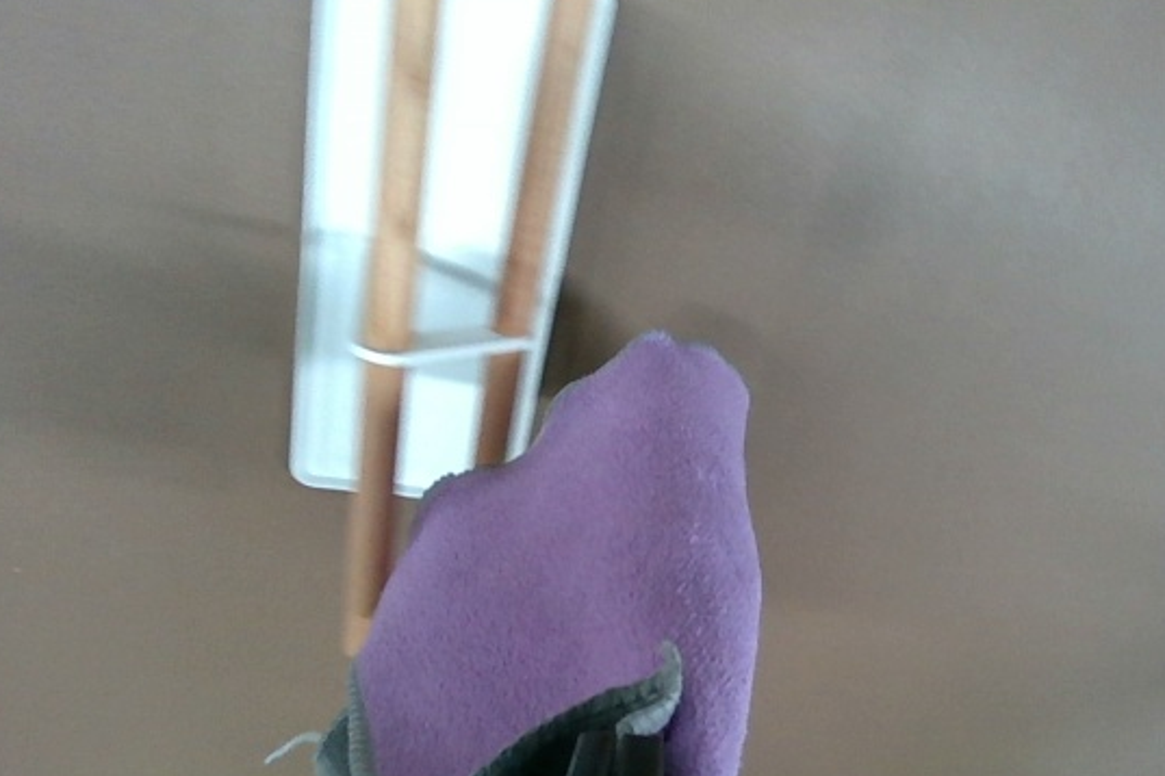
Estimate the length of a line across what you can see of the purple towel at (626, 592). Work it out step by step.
Actual size ≈ 9.3 cm
Edges: (385, 592), (758, 592)
Size in pixels = 758 - 385 = 373 px
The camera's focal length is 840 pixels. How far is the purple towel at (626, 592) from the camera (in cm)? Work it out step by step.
Distance from the camera = focal length × actual size / size in pixels = 840 × 9.3 / 373 = 20.9 cm
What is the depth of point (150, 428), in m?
0.377
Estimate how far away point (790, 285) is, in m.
0.416
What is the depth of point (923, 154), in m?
0.399
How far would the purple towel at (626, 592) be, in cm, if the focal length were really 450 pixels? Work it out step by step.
Distance from the camera = focal length × actual size / size in pixels = 450 × 9.3 / 373 = 11.2 cm
